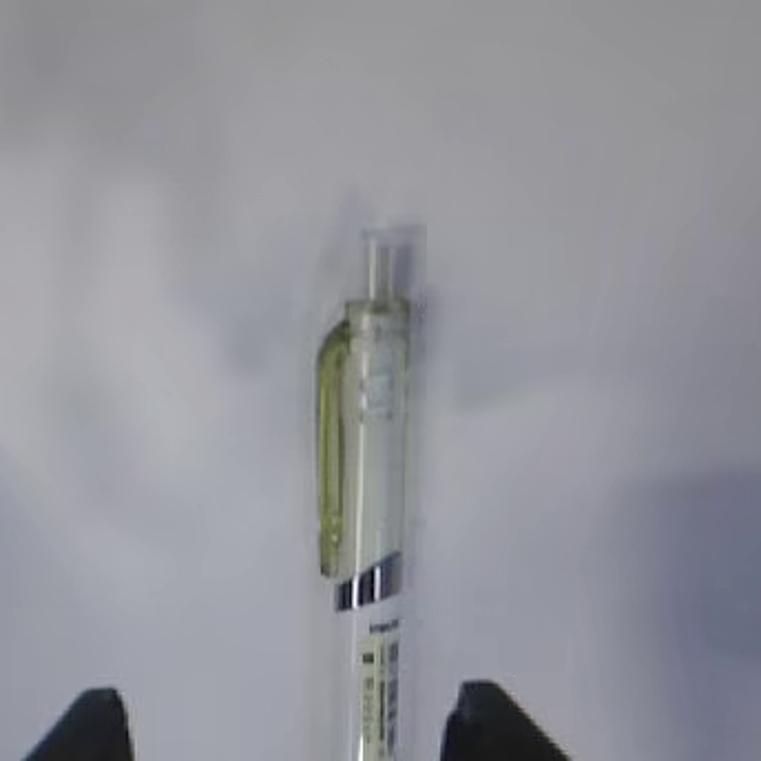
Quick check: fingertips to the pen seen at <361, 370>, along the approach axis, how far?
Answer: Approx. 0.070 m.
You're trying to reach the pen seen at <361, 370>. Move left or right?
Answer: Right, that's it.
